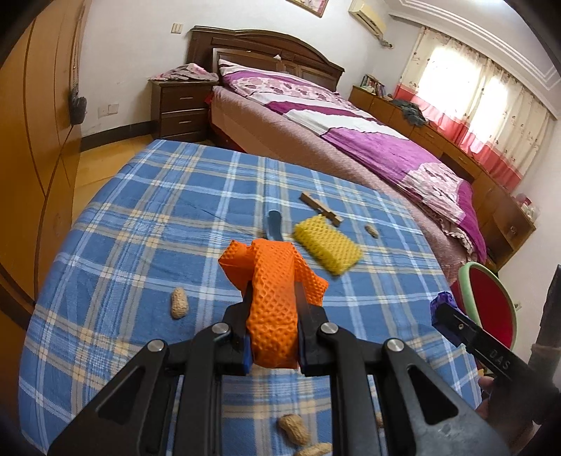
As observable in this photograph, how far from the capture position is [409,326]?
21.1 cm

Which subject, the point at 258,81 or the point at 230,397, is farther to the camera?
the point at 258,81

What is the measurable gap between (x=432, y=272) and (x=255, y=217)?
0.31 m

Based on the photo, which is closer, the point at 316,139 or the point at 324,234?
the point at 324,234

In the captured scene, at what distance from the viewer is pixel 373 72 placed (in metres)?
2.65

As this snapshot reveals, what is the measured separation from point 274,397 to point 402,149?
151.0 centimetres

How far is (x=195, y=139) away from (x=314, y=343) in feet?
5.85

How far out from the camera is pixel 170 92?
112.4cm

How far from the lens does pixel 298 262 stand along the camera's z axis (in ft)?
0.40

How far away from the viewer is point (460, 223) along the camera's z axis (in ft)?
1.93

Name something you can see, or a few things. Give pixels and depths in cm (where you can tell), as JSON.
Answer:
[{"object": "blue checked cloth", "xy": [147, 218], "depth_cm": 22.0}, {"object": "purple quilt", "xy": [368, 137]}, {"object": "orange foam net", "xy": [272, 288]}]

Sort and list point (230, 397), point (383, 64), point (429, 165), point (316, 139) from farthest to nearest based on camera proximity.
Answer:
point (383, 64)
point (429, 165)
point (316, 139)
point (230, 397)

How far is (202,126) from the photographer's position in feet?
4.86

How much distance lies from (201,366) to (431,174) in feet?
4.48

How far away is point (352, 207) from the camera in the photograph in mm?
360

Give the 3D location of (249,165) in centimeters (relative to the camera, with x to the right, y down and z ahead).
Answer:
(-5.1, -11.7, 36.1)

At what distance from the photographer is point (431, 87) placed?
6.765 ft

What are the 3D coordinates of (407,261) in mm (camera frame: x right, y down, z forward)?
(209, 48, 300)
